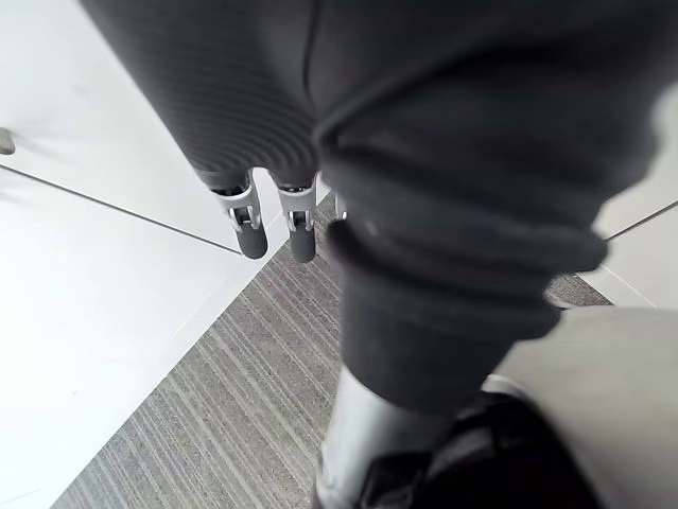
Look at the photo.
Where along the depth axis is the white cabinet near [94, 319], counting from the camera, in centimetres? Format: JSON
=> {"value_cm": 48.0}
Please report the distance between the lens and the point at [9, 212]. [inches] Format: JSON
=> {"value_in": 11.4}
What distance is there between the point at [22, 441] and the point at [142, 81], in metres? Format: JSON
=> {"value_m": 0.811}
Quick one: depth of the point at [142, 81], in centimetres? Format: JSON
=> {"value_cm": 6.7}
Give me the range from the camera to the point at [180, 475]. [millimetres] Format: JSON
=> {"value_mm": 661}
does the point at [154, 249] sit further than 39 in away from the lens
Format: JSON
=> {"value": false}
